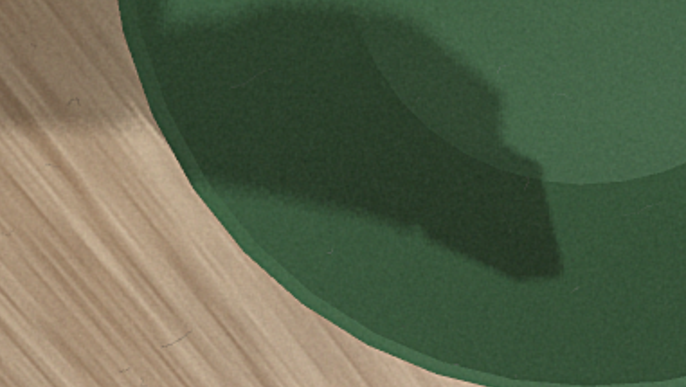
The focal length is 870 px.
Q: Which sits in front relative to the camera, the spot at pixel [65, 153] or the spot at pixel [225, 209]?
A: the spot at pixel [225, 209]
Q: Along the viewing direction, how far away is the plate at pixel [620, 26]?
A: 16.6 centimetres
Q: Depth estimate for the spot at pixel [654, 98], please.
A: 17.1 centimetres
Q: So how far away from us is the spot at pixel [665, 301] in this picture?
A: 17.3 centimetres
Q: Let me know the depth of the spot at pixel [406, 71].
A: 17.1 centimetres
